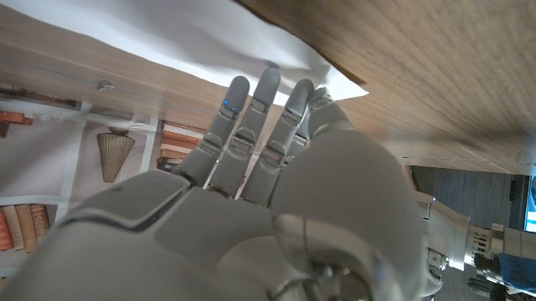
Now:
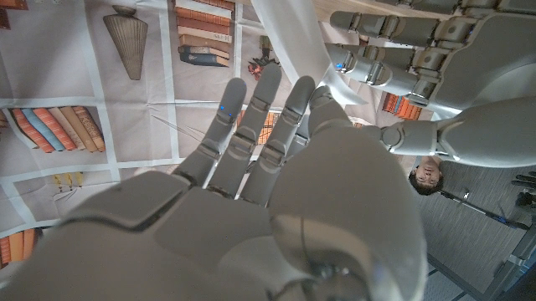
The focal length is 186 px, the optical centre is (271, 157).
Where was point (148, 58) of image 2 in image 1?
[127, 165]
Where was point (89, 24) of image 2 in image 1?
[82, 139]
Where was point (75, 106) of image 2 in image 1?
[34, 204]
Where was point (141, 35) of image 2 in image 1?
[126, 148]
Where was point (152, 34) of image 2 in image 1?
[137, 148]
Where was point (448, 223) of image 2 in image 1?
out of view
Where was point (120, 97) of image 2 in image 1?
[86, 197]
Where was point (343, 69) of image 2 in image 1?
hidden
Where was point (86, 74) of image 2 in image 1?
[61, 176]
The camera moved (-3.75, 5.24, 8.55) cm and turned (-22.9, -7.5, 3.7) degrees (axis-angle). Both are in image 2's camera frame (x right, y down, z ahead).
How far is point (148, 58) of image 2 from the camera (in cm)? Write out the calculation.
Same point in image 1: (127, 165)
Lens distortion: small, but non-square pixels can throw off triangulation
Depth by eye ≈ 44.8 cm
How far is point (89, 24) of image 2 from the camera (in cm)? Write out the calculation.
Same point in image 1: (82, 139)
Lens distortion: small, but non-square pixels can throw off triangulation
Depth by eye ≈ 39.0 cm
